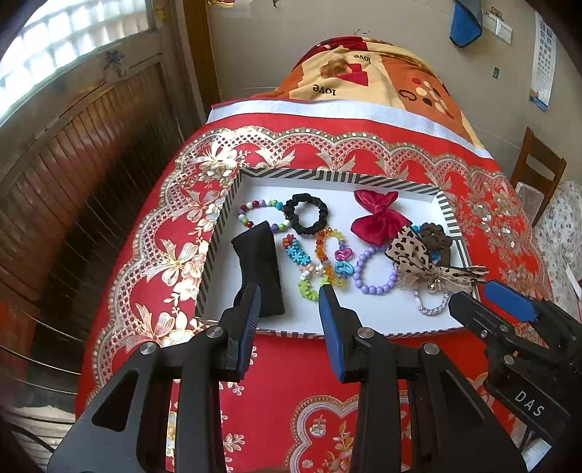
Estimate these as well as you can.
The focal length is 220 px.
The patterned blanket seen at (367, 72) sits 42.3 centimeters from the camera.
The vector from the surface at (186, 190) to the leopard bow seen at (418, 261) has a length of 36.6 centimeters.
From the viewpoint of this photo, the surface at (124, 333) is 21.5 centimeters away.
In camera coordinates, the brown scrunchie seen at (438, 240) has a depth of 25.2 centimeters.
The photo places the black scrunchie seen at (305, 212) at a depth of 31.7 centimeters.
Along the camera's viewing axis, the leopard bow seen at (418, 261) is 23.2 centimeters out.
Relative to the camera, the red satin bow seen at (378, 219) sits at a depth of 28.6 centimeters.
